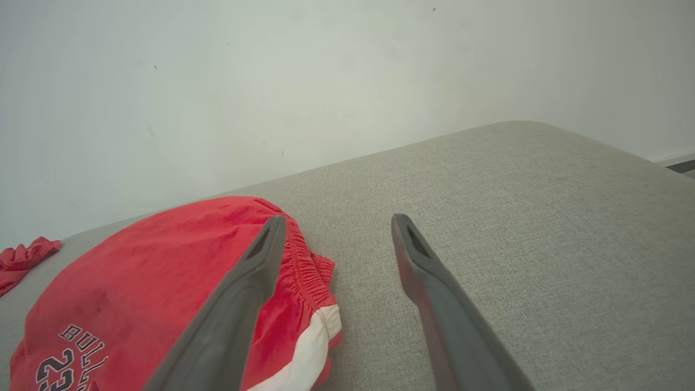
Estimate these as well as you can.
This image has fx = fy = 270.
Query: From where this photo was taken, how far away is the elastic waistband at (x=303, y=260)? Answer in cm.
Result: 19.7
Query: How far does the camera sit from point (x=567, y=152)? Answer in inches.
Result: 12.8
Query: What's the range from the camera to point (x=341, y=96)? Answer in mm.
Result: 584
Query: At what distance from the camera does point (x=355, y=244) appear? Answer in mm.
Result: 262
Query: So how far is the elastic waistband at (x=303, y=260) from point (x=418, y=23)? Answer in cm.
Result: 56.2
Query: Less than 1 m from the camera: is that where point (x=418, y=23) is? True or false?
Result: True.
